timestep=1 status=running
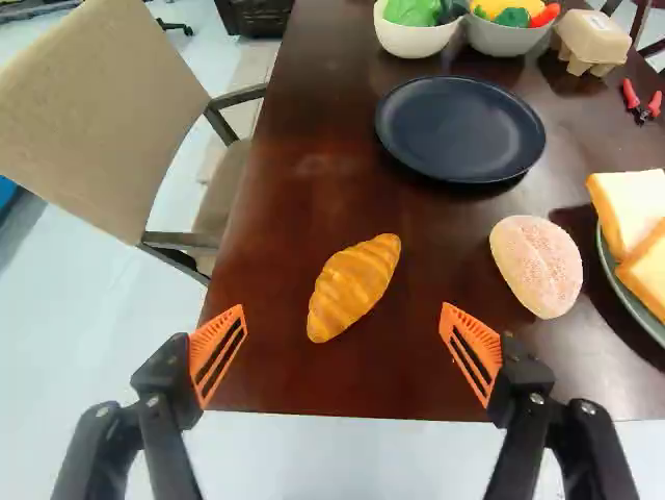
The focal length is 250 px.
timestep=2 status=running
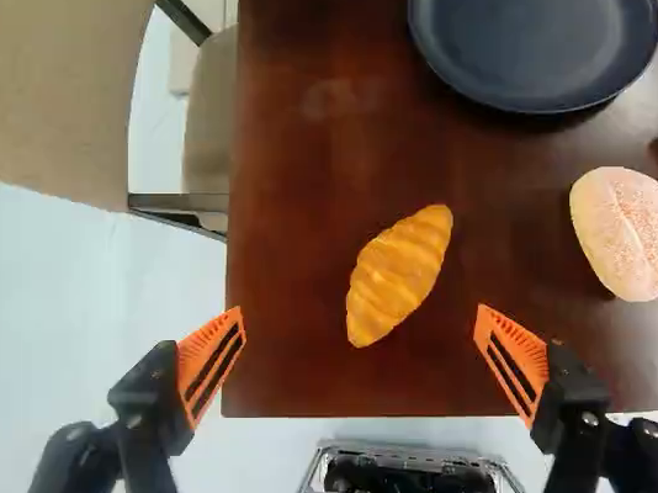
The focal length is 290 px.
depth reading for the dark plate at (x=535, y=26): 29.0 cm
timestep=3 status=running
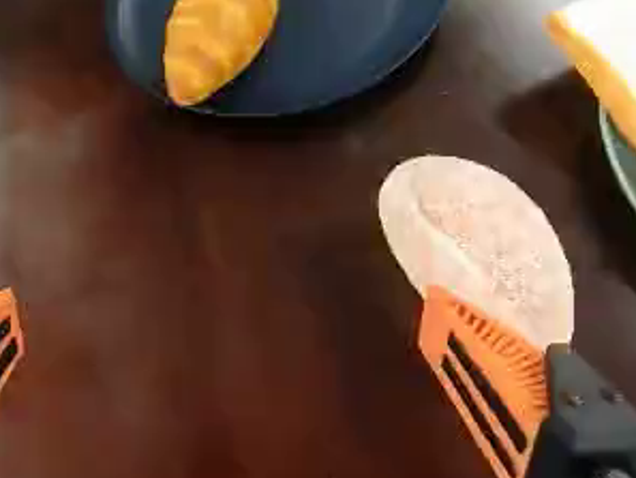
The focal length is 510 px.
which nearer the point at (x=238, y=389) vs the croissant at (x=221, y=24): the point at (x=238, y=389)
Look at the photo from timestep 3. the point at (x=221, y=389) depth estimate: 27.0 cm
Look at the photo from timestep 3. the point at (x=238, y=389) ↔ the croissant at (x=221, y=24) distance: 22.0 cm
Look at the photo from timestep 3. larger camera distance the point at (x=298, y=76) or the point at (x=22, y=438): the point at (x=298, y=76)
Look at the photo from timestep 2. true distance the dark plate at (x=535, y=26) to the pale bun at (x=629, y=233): 24.3 cm
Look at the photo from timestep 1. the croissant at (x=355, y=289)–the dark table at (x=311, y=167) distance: 22.1 cm
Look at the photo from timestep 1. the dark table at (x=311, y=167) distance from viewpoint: 37.1 cm
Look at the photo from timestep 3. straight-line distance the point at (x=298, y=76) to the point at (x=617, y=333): 22.9 cm
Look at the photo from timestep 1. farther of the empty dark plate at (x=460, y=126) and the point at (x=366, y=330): the empty dark plate at (x=460, y=126)
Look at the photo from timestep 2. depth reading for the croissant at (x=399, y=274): 23.2 cm
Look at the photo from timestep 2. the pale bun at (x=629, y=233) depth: 19.6 cm
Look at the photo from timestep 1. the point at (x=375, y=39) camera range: 53.7 cm
